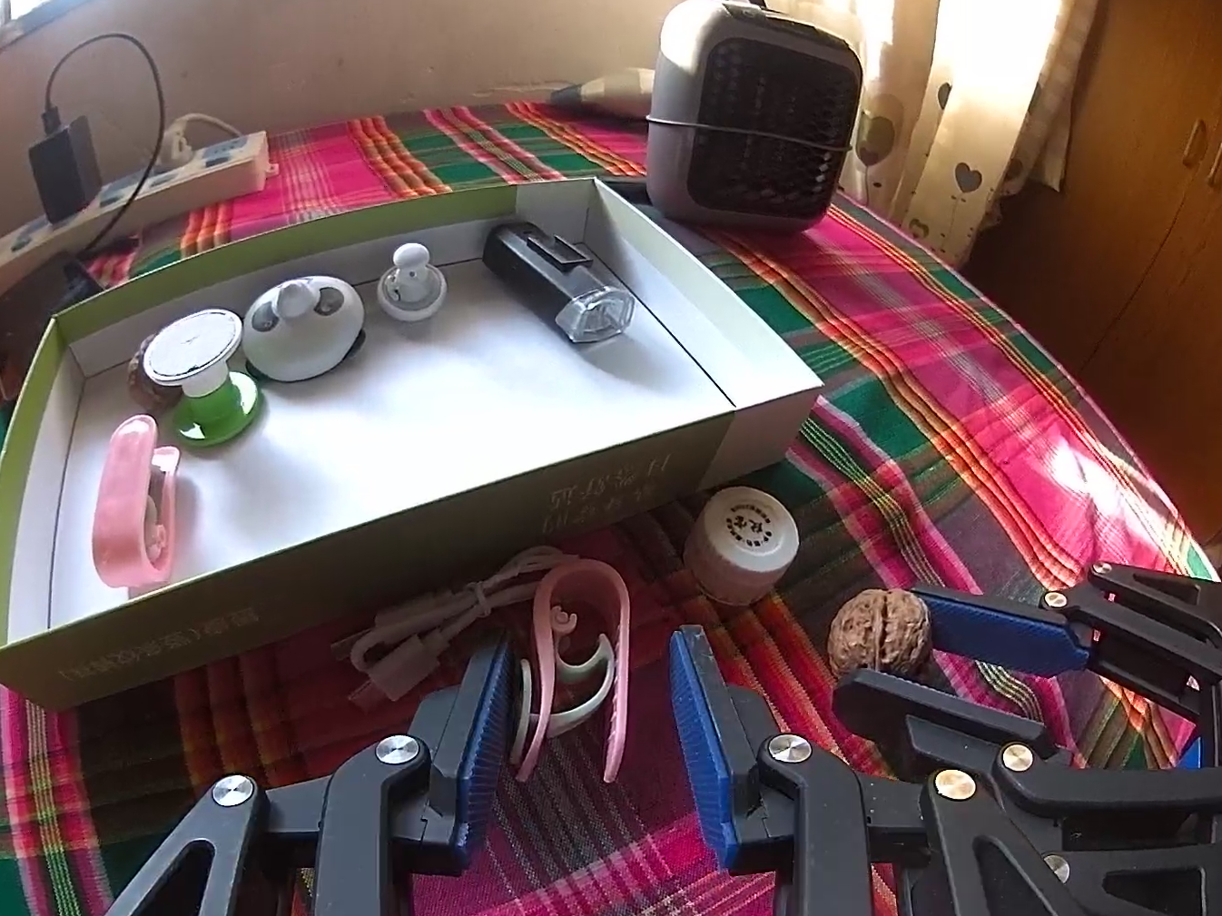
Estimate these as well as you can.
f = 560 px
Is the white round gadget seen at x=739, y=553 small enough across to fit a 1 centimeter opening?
no
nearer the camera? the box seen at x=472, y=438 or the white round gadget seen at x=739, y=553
The white round gadget is in front.
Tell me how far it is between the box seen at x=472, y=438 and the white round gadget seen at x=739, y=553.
That's roughly 8.5 centimeters.
